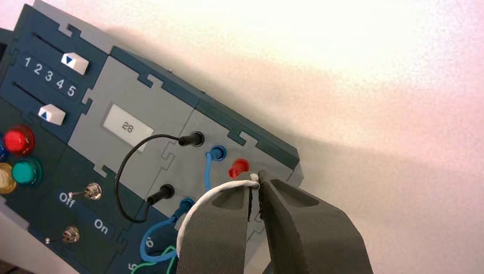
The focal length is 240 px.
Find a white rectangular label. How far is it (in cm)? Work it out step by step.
Position in the image: (123, 125)
Endpoints: (120, 137), (133, 117)
Apparent size = √((133 - 120)² + (137 - 117)²) = 24 px
Actual size ≈ 2.3 cm
Depth = focal length · actual size / apparent size = 240 · 2.3 / 24 = 23.0 cm
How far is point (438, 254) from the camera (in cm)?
26.4
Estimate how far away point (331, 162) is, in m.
0.28
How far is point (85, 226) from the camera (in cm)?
24.2
